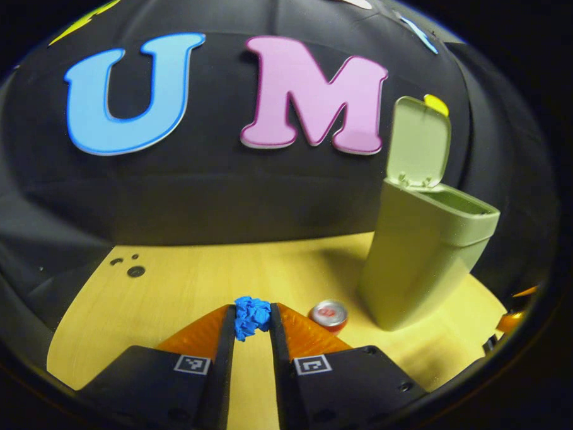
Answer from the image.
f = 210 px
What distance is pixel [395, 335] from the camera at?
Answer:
I'd estimate 29.3 cm.
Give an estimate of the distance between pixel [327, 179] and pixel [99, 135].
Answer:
I get 54.0 cm.
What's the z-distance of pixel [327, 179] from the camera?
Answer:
Close to 47.6 cm.
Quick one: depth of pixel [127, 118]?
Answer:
That's 26.5 cm.
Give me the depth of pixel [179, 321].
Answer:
It's 29.6 cm away.
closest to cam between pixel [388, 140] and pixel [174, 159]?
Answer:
Going with pixel [174, 159].
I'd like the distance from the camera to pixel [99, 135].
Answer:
The depth is 25.6 cm.
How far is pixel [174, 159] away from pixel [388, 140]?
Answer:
Best guess: 51.3 cm.
